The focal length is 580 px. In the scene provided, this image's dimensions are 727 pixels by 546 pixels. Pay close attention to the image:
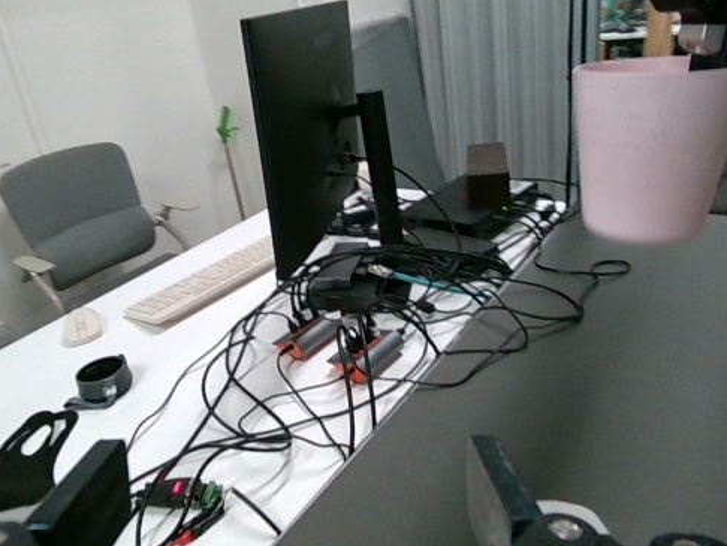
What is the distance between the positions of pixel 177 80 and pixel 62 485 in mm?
2529

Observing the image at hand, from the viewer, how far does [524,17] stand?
7.133ft

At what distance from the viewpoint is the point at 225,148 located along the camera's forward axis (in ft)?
8.587

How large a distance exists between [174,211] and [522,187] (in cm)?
145.9

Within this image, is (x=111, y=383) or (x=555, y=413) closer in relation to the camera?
(x=555, y=413)

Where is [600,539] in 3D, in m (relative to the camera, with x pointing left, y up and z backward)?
(-0.042, -0.047, -0.106)

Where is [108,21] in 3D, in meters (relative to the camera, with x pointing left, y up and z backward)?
(0.965, 0.951, -2.108)

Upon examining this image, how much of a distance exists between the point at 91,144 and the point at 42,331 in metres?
1.169

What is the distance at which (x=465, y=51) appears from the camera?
93.18 inches

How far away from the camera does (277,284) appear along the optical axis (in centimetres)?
105.3

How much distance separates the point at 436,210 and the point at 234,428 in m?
0.617

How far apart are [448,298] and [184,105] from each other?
192.3 centimetres

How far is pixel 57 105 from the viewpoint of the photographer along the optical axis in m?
2.007

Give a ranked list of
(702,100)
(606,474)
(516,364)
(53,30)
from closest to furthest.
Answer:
(702,100) < (606,474) < (516,364) < (53,30)

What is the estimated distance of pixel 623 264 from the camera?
96.2cm

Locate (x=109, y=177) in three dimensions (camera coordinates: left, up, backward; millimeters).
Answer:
(913, 345, -2030)

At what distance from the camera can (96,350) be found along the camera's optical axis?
3.087 feet

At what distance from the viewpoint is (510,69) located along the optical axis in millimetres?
2293

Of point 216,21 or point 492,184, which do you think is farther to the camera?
point 216,21

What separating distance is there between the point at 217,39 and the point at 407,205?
1550mm

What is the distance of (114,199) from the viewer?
6.687 feet

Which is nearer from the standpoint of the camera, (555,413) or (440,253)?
(555,413)

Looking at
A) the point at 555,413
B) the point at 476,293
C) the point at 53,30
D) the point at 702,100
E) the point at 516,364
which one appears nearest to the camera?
the point at 702,100
